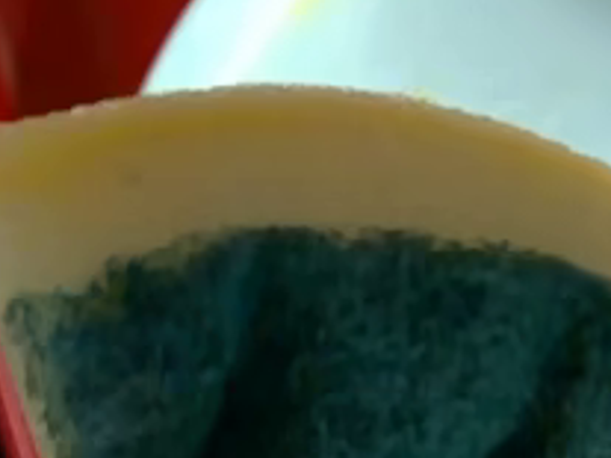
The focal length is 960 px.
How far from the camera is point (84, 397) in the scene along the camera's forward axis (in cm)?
7.4

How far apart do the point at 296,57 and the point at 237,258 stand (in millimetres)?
103

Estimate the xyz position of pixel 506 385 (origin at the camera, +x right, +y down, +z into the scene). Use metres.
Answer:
(0.016, 0.013, 0.077)

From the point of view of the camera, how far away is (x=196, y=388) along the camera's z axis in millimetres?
75

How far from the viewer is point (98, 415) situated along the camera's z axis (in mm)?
74

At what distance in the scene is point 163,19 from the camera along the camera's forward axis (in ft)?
0.551

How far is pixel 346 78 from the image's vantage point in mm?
173

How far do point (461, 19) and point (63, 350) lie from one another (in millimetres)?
117

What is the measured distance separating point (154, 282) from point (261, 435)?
15mm

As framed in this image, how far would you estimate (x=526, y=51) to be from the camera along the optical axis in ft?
0.572

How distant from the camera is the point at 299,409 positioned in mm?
75

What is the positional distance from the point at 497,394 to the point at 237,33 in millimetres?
106

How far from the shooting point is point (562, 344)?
7.8 cm

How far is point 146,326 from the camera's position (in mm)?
73

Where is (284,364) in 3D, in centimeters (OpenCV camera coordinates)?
(-0.2, 1.1, 7.5)

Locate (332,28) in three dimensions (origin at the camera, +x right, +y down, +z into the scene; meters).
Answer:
(0.005, -0.035, 0.170)
